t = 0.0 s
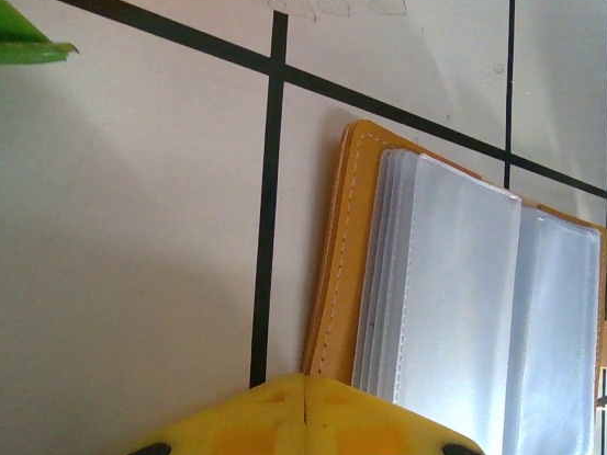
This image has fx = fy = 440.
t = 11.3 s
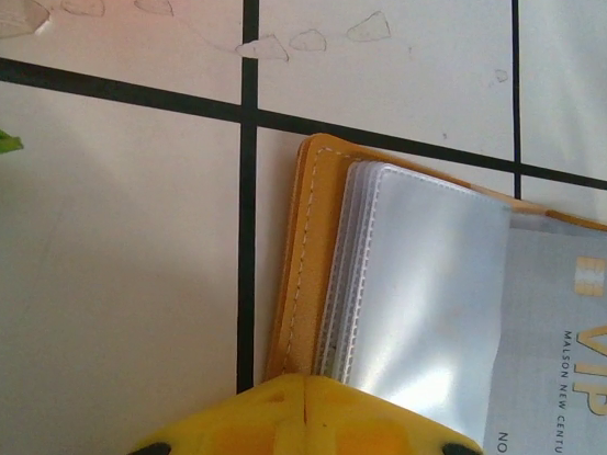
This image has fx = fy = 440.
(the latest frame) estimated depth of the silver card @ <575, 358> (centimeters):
12.2
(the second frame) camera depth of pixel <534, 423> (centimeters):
11.9
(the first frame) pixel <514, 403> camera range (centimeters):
13.9
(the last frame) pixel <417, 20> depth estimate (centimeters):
12.5
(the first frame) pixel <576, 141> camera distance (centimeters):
19.4
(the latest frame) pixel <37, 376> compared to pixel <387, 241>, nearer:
pixel <37, 376>
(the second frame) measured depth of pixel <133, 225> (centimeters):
8.1
